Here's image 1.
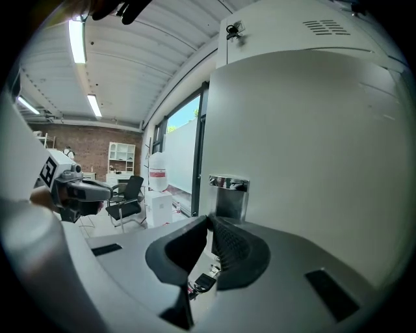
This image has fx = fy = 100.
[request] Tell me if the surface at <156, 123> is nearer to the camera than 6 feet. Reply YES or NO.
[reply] NO
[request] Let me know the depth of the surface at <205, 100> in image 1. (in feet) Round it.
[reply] The surface at <205, 100> in image 1 is at a depth of 4 feet.
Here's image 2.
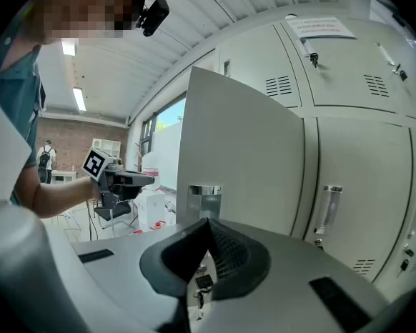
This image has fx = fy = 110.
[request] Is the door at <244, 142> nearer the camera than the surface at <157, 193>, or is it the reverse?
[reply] The nearer to the camera, of the door at <244, 142> and the surface at <157, 193>, is the door at <244, 142>.
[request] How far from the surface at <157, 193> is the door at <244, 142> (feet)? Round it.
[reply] The distance of the door at <244, 142> from the surface at <157, 193> is about 5 feet.
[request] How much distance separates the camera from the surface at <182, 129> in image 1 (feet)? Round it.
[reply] The image puts the surface at <182, 129> in image 1 at a depth of 6 feet.
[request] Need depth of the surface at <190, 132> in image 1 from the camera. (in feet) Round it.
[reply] The scene depth at the surface at <190, 132> in image 1 is 5 feet.
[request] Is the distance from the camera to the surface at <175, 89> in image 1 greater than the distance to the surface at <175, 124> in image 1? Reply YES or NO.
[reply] NO
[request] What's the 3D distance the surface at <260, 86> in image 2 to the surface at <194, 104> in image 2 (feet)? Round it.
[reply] Taking depth into account, the surface at <260, 86> in image 2 and the surface at <194, 104> in image 2 are 1 foot apart.
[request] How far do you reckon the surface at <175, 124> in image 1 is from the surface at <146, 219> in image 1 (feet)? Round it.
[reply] The Euclidean distance from the surface at <175, 124> in image 1 to the surface at <146, 219> in image 1 measures 7 feet.
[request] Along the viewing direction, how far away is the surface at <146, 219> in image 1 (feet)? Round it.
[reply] The camera sees the surface at <146, 219> in image 1 at a depth of 6 feet.
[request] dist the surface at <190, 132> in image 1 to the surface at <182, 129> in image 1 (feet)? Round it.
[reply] distance from the surface at <190, 132> in image 1 to the surface at <182, 129> in image 1 is roughly 1 foot
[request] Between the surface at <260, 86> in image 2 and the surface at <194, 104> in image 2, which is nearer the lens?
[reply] Of the surface at <194, 104> in image 2 and the surface at <260, 86> in image 2, the camera is closer to the surface at <194, 104> in image 2.
